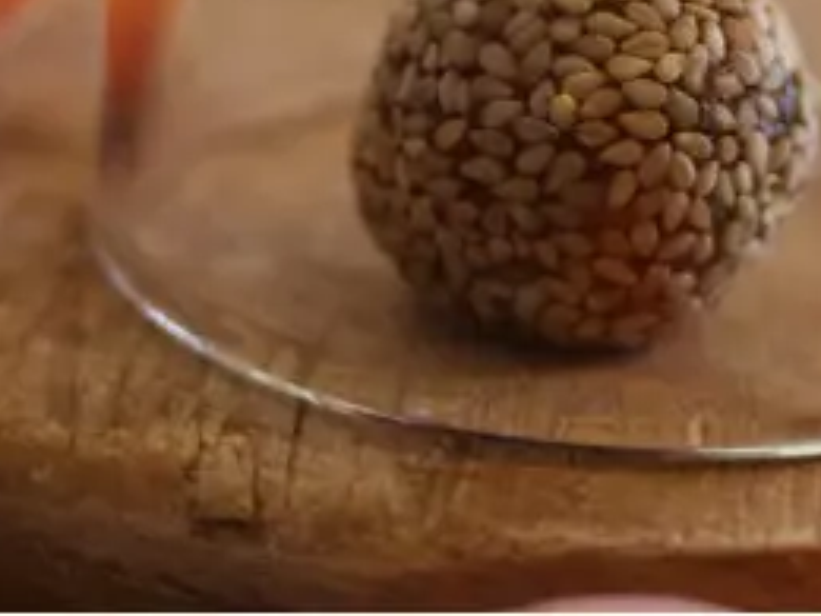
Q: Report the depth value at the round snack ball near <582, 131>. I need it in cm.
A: 27.6 centimetres.
